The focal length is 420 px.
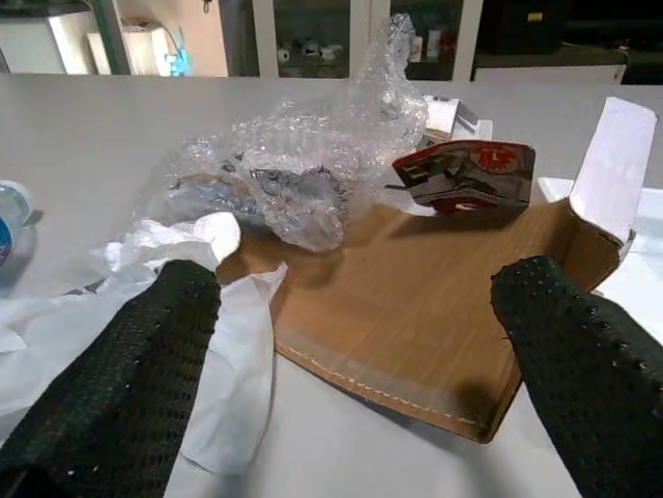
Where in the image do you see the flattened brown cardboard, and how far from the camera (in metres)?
(414, 311), 0.194 metres

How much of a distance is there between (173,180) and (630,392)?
0.742 ft

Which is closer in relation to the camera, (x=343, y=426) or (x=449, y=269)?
(x=343, y=426)

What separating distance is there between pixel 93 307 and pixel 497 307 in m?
0.170

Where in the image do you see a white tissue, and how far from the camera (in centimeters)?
(234, 363), 16.4 centimeters

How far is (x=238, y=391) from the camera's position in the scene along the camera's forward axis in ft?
0.510

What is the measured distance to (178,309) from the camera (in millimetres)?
77

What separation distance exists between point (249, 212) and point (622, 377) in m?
0.186

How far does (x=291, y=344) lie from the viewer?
182 mm

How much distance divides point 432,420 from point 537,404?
6.5cm

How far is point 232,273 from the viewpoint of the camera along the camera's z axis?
8.45 inches

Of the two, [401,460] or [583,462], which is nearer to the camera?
[583,462]

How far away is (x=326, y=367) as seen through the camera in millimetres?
171

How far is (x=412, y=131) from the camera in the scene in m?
0.274

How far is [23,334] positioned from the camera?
0.176 metres

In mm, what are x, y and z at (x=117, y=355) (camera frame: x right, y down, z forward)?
(-32, 17, 64)

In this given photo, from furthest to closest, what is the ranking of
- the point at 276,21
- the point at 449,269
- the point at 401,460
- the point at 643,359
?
the point at 276,21, the point at 449,269, the point at 401,460, the point at 643,359

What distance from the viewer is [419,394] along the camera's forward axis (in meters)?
0.154

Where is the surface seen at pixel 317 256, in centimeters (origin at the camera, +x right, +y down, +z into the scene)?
(-0.7, 0.8, 23.4)
